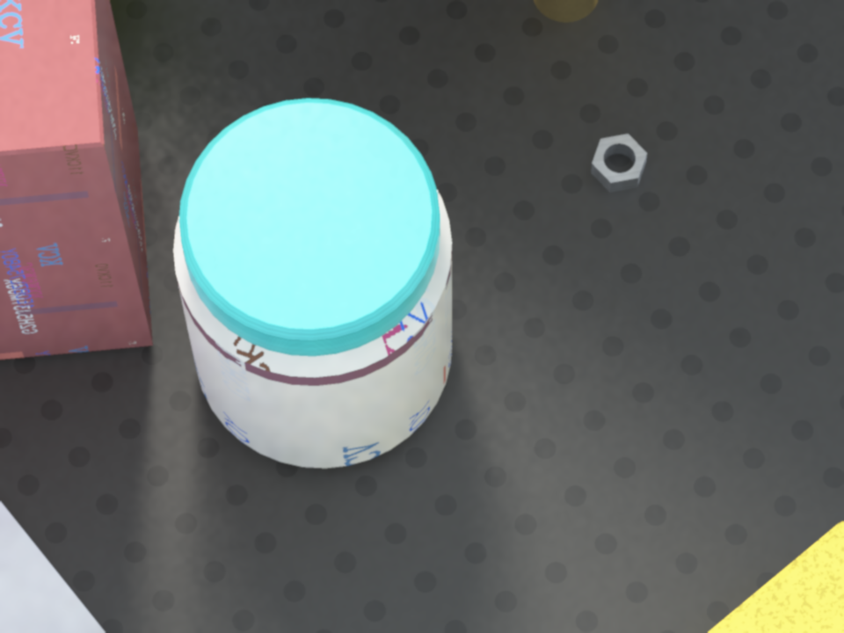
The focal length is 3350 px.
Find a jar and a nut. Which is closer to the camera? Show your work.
Jar: pixel (316, 282), depth ≈ 77.5 cm
Nut: pixel (622, 148), depth ≈ 88.5 cm
Compare the depths: 77.5 < 88.5
Answer: jar
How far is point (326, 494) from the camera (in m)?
0.856
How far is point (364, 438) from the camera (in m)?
0.836
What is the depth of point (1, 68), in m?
0.754
